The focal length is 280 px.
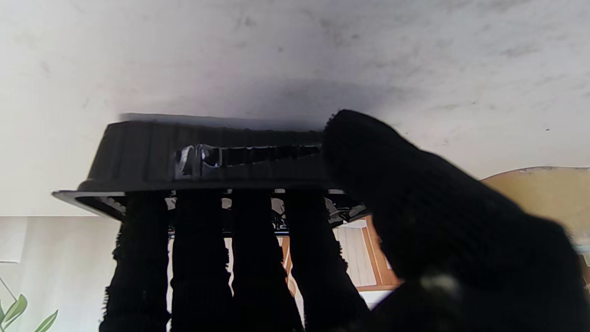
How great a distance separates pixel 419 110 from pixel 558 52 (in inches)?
1.92

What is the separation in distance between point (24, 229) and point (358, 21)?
18.59 inches

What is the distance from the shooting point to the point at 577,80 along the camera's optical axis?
0.118 meters

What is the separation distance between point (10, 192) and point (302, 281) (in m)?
0.265

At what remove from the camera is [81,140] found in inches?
5.42

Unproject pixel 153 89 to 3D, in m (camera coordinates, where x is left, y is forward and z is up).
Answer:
(0.055, 0.105, 0.030)

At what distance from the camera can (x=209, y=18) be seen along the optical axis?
7.7cm

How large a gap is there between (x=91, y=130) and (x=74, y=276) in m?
0.324

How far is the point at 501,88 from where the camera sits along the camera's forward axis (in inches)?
4.74

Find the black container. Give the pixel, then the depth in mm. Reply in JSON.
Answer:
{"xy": [167, 153], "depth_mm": 102}

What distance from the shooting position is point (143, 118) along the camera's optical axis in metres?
0.121

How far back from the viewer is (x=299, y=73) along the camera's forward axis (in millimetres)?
102

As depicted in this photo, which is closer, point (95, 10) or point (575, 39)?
point (95, 10)

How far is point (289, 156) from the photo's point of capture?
0.114 m

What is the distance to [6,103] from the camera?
0.345 ft

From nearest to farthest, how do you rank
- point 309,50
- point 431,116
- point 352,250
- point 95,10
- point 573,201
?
point 95,10 < point 309,50 < point 431,116 < point 573,201 < point 352,250

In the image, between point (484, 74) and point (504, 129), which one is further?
point (504, 129)

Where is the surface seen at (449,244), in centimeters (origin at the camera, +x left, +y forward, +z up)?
(-2.9, 5.4, -1.5)
